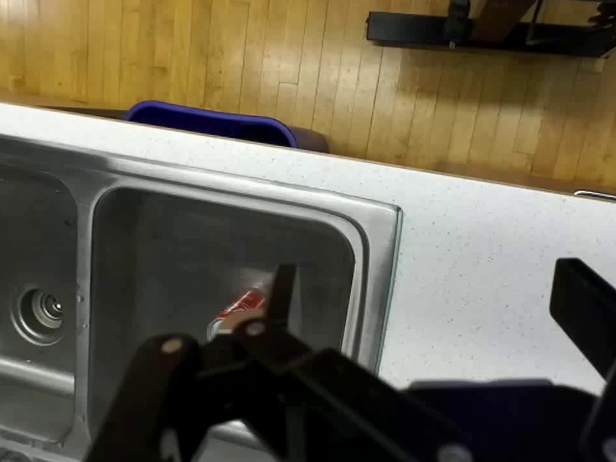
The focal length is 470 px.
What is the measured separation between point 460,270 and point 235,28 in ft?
3.761

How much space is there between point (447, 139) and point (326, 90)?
15.05 inches

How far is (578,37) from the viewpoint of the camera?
3.728ft

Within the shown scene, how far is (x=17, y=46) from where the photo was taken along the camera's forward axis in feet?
5.241

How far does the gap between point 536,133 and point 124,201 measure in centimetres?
107.9

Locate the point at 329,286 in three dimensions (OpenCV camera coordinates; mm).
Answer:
(33, 85, 715)

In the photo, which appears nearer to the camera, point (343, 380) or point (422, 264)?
point (343, 380)

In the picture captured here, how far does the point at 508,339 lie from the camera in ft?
1.760

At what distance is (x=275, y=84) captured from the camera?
1.408 metres

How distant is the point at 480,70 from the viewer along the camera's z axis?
125.6 centimetres

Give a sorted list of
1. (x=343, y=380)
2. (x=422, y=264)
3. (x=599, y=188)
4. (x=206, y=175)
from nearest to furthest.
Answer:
(x=343, y=380) → (x=422, y=264) → (x=206, y=175) → (x=599, y=188)

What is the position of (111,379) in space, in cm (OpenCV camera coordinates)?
(-30.6, 23.2, 76.0)

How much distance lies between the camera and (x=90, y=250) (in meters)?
0.660

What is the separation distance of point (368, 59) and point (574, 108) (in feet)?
1.883

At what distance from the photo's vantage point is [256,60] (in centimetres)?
140.7

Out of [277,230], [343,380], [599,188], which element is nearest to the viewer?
[343,380]

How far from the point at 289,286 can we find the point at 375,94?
1.286m

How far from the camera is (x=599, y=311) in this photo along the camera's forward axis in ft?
0.411

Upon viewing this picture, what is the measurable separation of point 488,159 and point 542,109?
188 millimetres

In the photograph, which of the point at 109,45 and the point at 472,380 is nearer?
the point at 472,380

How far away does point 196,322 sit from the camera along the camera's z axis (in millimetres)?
790

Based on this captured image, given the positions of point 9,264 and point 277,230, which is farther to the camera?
point 9,264

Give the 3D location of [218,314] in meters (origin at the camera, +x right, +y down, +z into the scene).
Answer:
(-0.144, 0.135, 0.776)
